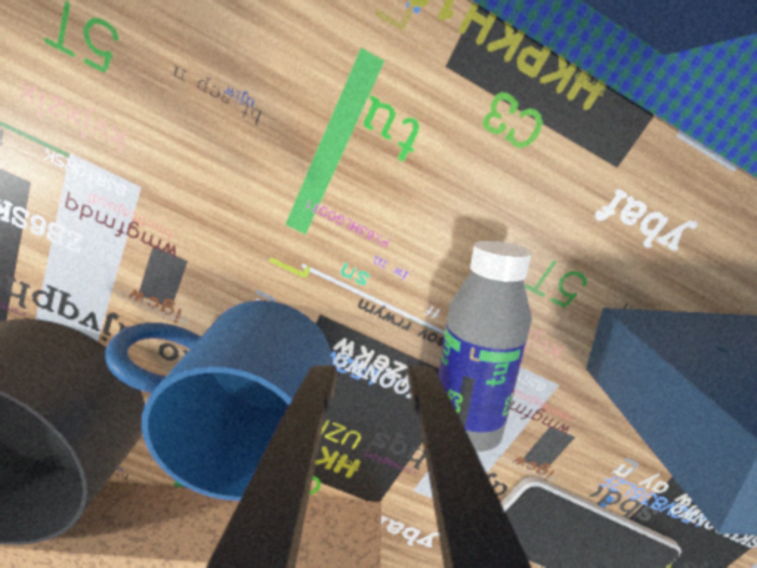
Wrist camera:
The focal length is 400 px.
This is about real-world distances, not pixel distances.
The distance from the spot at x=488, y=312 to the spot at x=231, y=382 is 18 cm.
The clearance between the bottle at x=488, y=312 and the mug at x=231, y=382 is 7 cm.
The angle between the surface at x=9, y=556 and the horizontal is 1 degree.
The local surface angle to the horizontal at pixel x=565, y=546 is 0 degrees.
